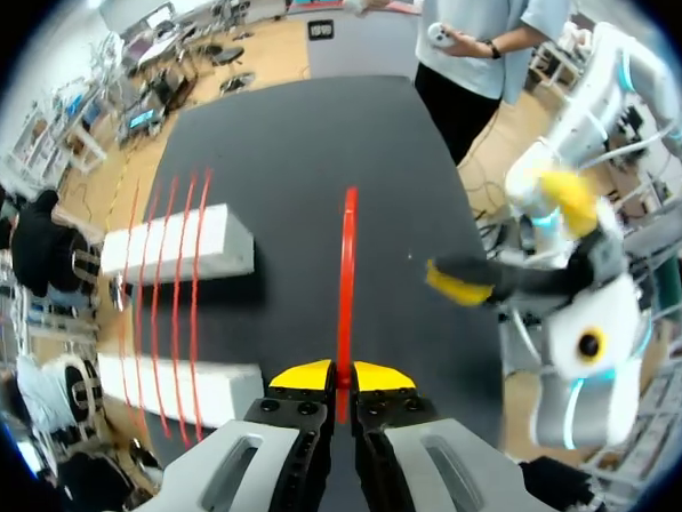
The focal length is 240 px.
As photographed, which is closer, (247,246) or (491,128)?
(247,246)

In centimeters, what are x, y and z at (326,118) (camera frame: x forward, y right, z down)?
(47.8, -3.4, -30.7)

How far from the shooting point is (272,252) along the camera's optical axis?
384 millimetres

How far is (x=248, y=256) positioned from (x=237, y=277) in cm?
4.3

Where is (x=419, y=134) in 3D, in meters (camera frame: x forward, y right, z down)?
(0.463, 0.171, -0.267)

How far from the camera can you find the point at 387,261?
1.235ft

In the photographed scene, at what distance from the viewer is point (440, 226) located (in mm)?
394

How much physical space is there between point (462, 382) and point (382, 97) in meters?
0.633

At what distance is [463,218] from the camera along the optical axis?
39.9 cm

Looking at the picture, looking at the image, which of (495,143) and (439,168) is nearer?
(439,168)

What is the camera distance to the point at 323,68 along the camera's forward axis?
49.75 inches

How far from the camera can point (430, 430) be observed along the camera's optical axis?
0.051m

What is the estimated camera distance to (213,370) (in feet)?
0.920

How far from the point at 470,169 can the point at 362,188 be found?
1337 millimetres

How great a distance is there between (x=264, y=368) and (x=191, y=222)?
238 millimetres

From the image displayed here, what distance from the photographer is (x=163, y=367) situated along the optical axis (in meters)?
0.237

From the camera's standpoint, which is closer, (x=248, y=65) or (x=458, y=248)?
(x=458, y=248)
